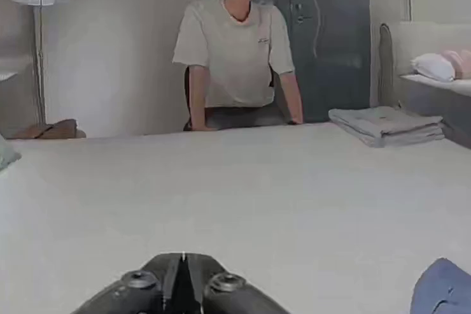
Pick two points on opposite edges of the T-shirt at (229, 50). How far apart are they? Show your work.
True span: about 47.2 cm
Endpoints: (174, 51), (289, 50)
Span in the image = sqrt((289 - 174)^2 + (51 - 50)^2) = 115 px
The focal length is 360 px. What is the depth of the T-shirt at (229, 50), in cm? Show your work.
Depth = focal length * true span / span in the image = 360 * 47.2 / 115 = 147.8 cm
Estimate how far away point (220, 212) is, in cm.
69.6
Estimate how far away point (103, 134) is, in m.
2.805
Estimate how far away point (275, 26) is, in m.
1.436
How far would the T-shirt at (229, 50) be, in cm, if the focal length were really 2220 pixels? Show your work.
Depth = focal length * true span / span in the image = 2220 * 47.2 / 115 = 911.2 cm
